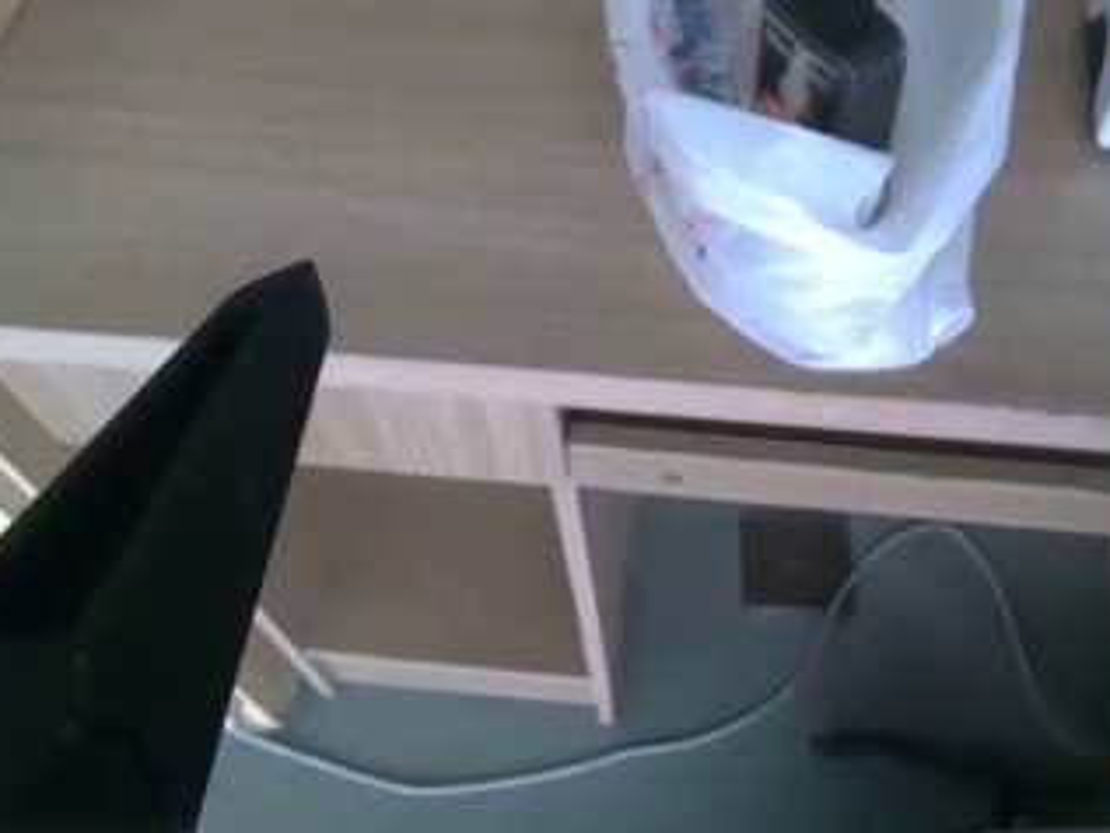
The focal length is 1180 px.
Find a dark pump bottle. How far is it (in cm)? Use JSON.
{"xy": [831, 57], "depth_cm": 48.6}
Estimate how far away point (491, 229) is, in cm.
55.9
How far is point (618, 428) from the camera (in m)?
0.608
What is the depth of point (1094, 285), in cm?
54.3
